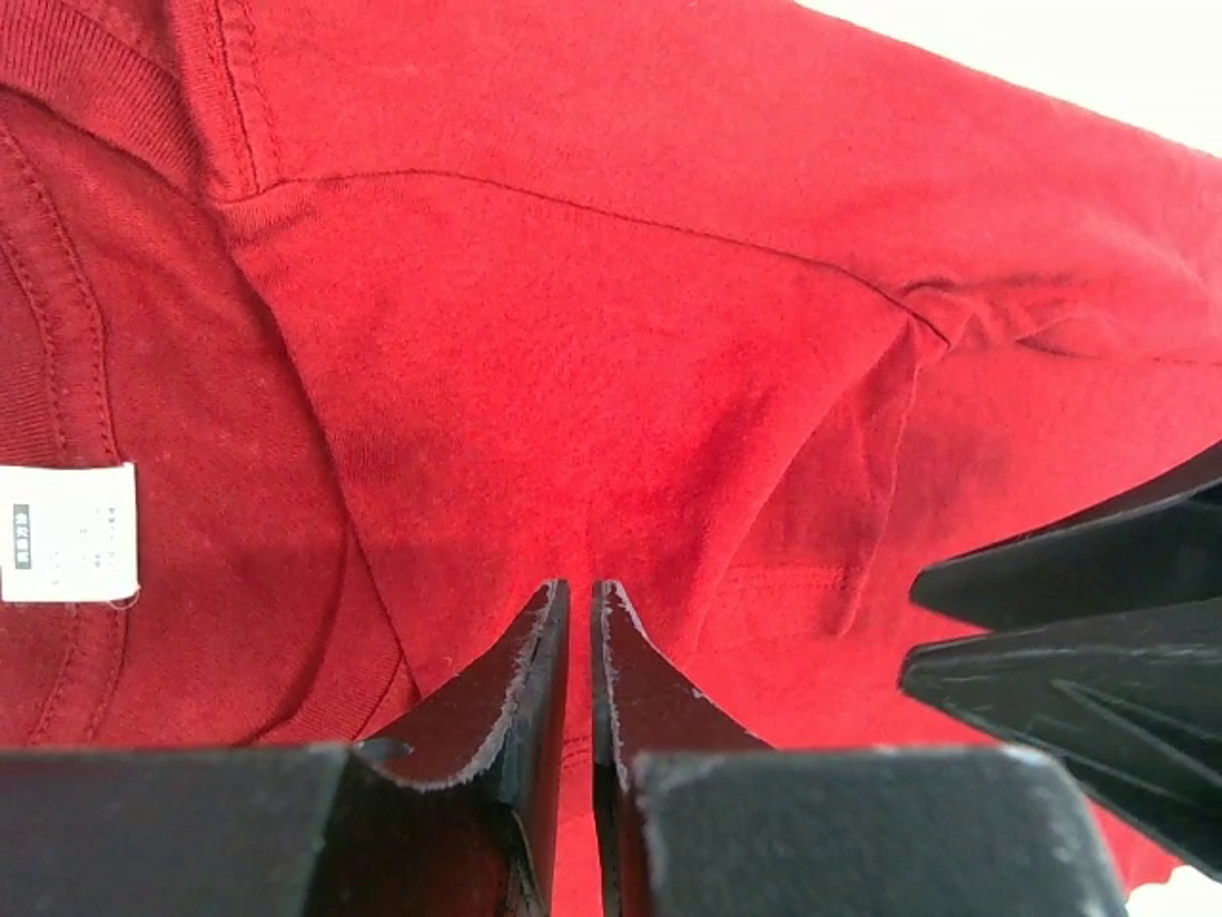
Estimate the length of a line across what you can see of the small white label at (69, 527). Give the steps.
Actual size ≈ 2.6 cm
Endpoints: (69, 469), (69, 602)
Apparent size = 602 - 469 = 133 px
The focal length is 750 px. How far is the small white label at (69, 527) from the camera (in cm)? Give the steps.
Distance = focal length · actual size / apparent size = 750 · 2.6 / 133 = 14.7 cm
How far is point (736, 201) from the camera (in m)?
0.215
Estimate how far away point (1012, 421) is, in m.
0.296
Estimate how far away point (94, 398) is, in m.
0.145
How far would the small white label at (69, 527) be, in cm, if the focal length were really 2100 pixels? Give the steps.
Distance = focal length · actual size / apparent size = 2100 · 2.6 / 133 = 41.1 cm
